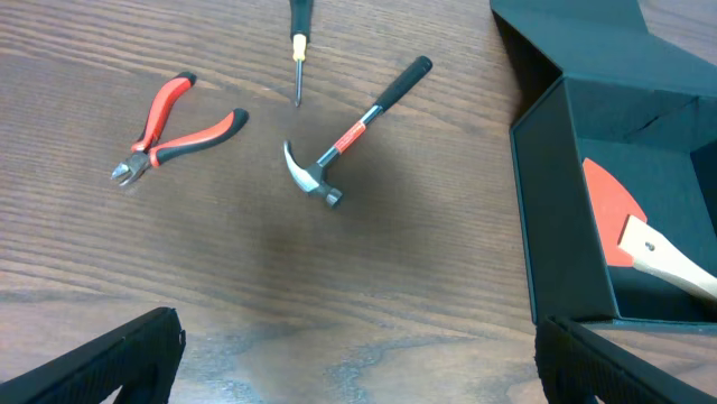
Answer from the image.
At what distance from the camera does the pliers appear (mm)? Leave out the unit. 277
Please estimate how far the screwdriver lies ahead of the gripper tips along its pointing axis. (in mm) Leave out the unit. 318
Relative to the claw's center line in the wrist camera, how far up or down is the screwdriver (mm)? up 76
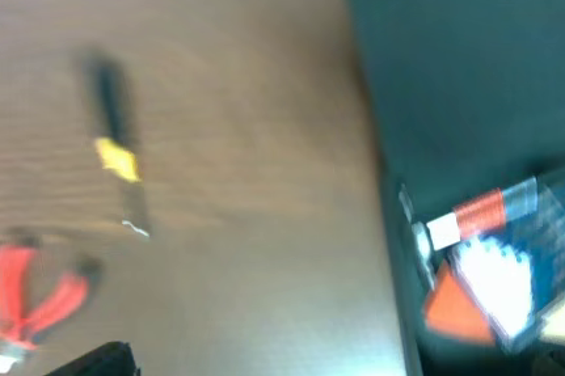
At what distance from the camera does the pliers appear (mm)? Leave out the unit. 339
